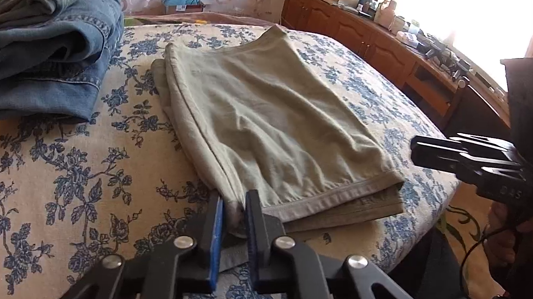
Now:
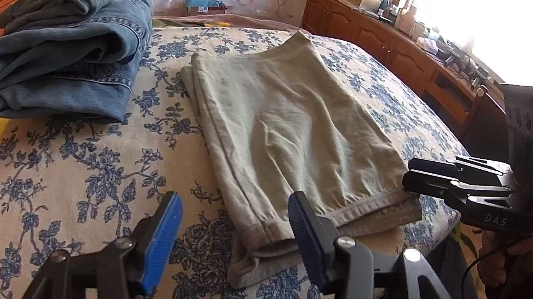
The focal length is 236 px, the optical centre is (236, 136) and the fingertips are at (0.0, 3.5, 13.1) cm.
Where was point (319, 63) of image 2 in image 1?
[294, 55]
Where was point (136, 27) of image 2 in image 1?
[101, 24]
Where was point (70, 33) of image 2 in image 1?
[35, 33]
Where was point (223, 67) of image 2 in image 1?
[196, 61]
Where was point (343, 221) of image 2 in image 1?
[319, 208]
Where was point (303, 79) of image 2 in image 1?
[278, 71]
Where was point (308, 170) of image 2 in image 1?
[283, 159]
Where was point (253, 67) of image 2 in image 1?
[226, 61]
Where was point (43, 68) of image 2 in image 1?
[11, 70]
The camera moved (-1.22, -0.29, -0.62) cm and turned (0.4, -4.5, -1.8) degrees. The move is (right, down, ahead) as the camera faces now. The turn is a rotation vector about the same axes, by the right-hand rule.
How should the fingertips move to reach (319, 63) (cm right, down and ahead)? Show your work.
Match in image 1: (294, 55)
Lens distortion: small
Without the rotation = (294, 55) rotated by (-0.4, 4.5, 1.8) degrees = (316, 57)
Parallax in y = 57 - 63 = -6 px, too small to triangulate
Depth by eye ≈ 28.4 cm
Right of the camera ≈ 10.8 cm
Down from the camera ≈ -9.5 cm
Offset = (right, down, depth) - fingertips = (10.8, -9.5, 28.4) - (0.0, 3.5, 13.1) = (10.8, -13.0, 15.3) cm
Between the fingers? no
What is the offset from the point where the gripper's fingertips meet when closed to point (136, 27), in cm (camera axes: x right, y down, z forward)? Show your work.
Match in image 1: (101, 24)
Lens distortion: too large to triangulate
Depth by eye ≈ 17.5 cm
Right of the camera ≈ -8.7 cm
Down from the camera ≈ -9.4 cm
Offset = (right, down, depth) - fingertips = (-8.7, -9.4, 17.5) - (0.0, 3.5, 13.1) = (-8.7, -12.9, 4.4) cm
Between the fingers? no
